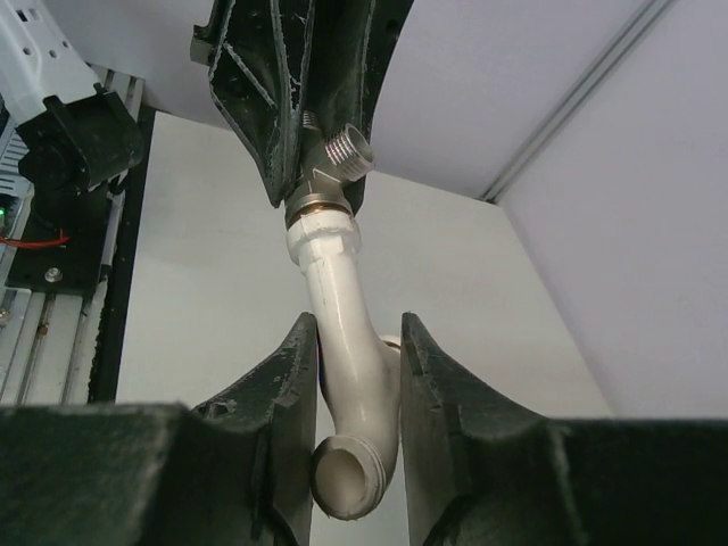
In image terms, the vertical direction the white bent plastic tap at <352, 365> must move to reach the fitting at <330, 171> is up.
As seen in the photo, from the fitting at <330, 171> the gripper is off to the right.
